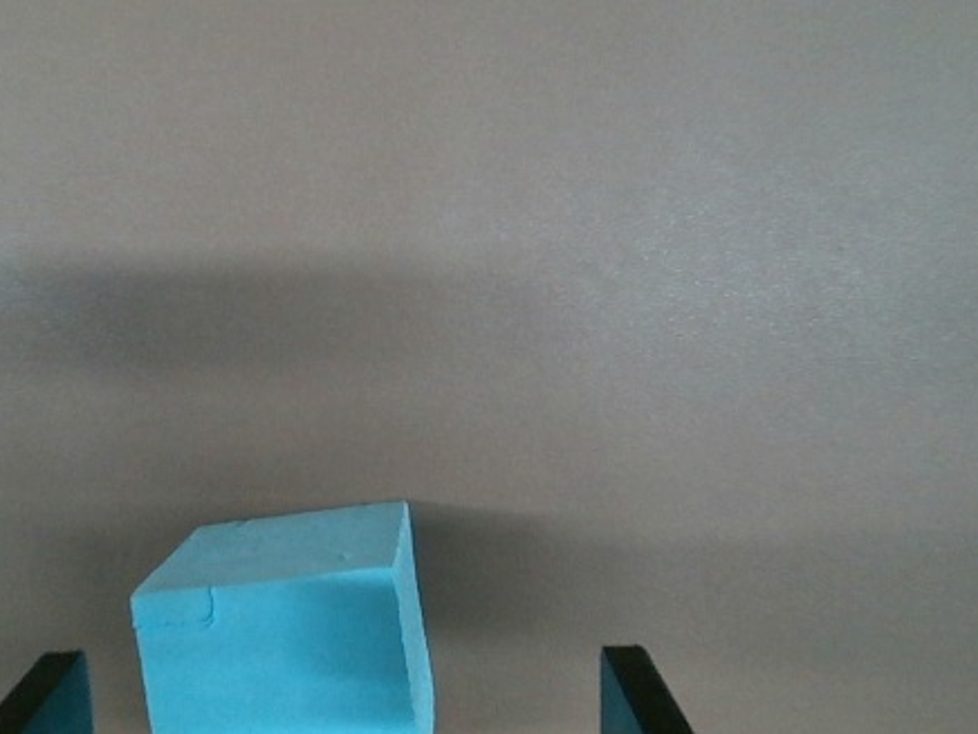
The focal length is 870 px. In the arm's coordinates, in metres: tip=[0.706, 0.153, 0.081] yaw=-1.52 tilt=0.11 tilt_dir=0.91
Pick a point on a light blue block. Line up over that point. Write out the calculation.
Light blue block: at (290, 667)
Spot straight below the gripper: (362, 617)
Offset right in the image ≈ -0.017 m
Offset up in the image ≈ -0.011 m
Image right, in the arm's axes = (cos(yaw), sin(yaw)) = (cos(-1.52), sin(-1.52)) = (0.051, -0.999)
Image up, in the arm's axes = (-sin(yaw), cos(yaw)) = (0.999, 0.051)
Move = offset right × image right + offset up × image up = -0.017 × (0.051, -0.999) + (-0.011) × (0.999, 0.051) = (-0.012, 0.016) m
Goal = tip + move = (0.706, 0.153) + (-0.012, 0.016) = (0.694, 0.169) m
Distance to move = √((-0.012)² + 0.016²) = 0.02000 m
Lined up already (within 0.02 m)? 0.02000 ≥ 0.02, so no
